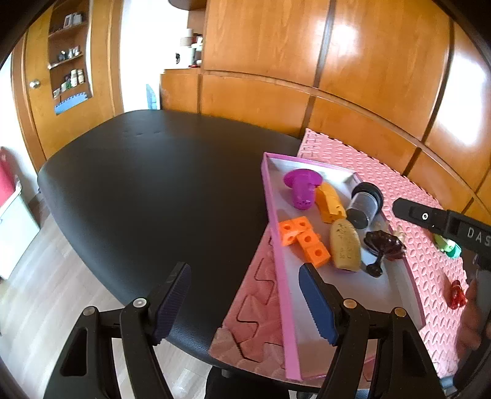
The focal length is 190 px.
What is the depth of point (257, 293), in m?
0.17
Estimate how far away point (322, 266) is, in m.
0.19
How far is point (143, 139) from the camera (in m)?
0.44
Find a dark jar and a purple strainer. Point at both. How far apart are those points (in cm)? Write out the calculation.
Dark jar: at (365, 205), depth ≈ 21.9 cm
Purple strainer: at (302, 188), depth ≈ 23.9 cm
Offset in the image plane ≈ 9.2 cm
Depth offset = 23.9 − 21.9 = 2.0 cm
Straight-line distance = √(offset in the image plane² + depth offset²) = √(9.2² + 2.0²) = 9.4 cm
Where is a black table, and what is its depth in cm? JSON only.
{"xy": [159, 190], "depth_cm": 29.8}
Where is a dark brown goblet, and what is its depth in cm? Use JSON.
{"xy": [384, 245], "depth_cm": 17.7}
